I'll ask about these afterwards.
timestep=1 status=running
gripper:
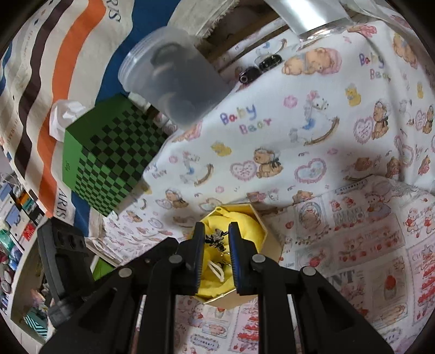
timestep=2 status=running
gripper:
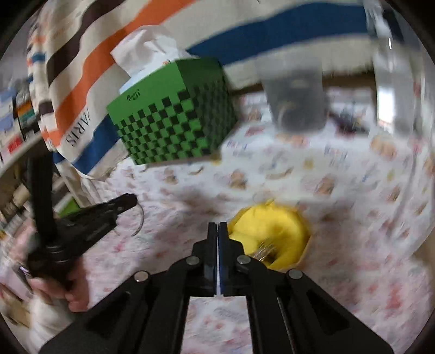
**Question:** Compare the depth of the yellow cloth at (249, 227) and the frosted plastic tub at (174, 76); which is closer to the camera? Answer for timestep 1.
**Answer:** the frosted plastic tub

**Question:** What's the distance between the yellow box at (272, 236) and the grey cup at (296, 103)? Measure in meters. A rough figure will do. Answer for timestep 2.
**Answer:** 0.18 metres

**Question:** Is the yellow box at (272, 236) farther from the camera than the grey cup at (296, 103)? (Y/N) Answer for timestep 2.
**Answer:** Y

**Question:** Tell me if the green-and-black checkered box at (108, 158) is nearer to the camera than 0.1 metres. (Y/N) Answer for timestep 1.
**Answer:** N

